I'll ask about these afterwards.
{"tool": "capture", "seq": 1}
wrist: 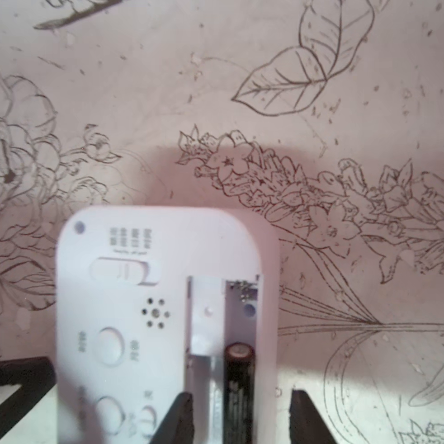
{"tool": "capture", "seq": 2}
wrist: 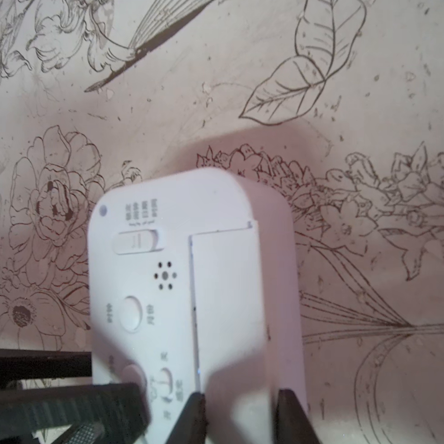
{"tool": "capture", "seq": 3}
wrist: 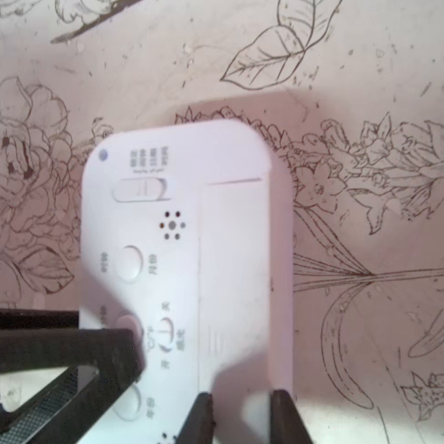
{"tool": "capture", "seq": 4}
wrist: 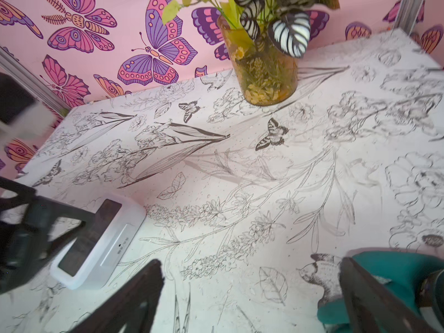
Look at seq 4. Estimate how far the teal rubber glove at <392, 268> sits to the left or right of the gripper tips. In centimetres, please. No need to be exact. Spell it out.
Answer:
right by sixteen centimetres
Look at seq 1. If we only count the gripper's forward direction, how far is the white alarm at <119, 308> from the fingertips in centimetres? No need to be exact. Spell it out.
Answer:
two centimetres
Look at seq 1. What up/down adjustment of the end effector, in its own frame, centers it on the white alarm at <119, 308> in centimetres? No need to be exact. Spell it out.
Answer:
up by two centimetres
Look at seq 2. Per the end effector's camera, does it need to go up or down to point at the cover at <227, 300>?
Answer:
up
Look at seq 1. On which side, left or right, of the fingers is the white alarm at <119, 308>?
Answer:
left
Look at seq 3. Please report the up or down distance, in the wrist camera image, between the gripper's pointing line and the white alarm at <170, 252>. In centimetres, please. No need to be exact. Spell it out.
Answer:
up by four centimetres
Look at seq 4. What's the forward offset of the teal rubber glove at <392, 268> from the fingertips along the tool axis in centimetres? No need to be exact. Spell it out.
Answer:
eight centimetres
